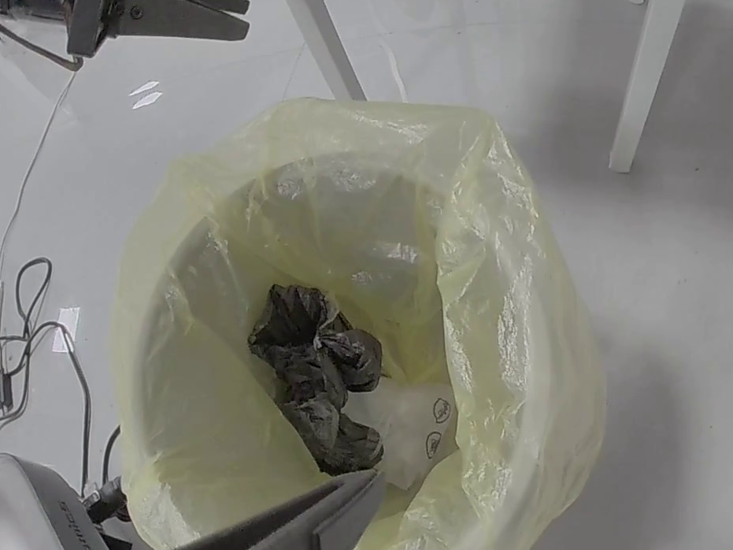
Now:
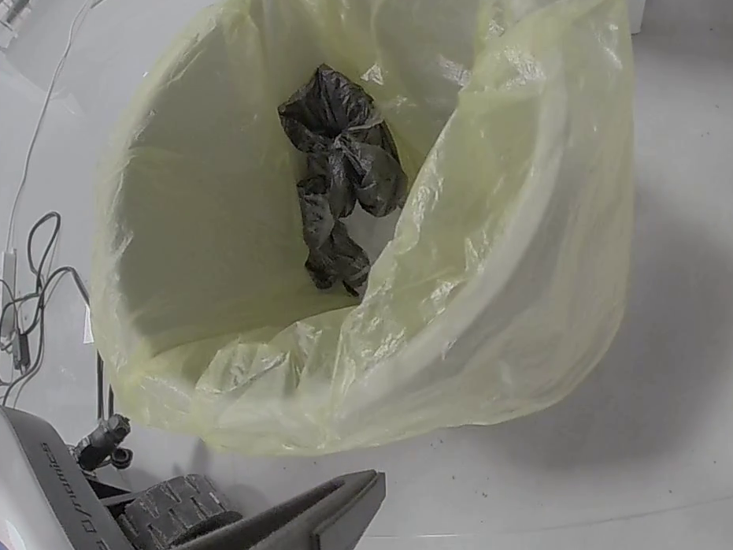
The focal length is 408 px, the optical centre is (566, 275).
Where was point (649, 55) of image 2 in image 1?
[633, 198]
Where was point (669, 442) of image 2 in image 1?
out of view
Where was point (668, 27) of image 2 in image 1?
[655, 167]
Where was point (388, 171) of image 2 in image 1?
[386, 351]
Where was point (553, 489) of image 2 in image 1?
out of view
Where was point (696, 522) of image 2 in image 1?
out of view
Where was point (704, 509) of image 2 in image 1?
out of view
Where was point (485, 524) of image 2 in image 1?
out of view
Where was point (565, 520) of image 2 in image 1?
out of view
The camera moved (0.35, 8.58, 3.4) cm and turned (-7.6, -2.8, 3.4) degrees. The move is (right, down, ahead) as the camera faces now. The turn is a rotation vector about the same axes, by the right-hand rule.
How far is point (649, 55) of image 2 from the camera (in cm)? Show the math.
Same point in image 1: (633, 198)
Lens distortion: too large to triangulate
Estimated depth ≈ 42.3 cm
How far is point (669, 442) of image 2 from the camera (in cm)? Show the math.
Same point in image 1: out of view, so can't triangulate
Estimated depth ≈ 33.3 cm
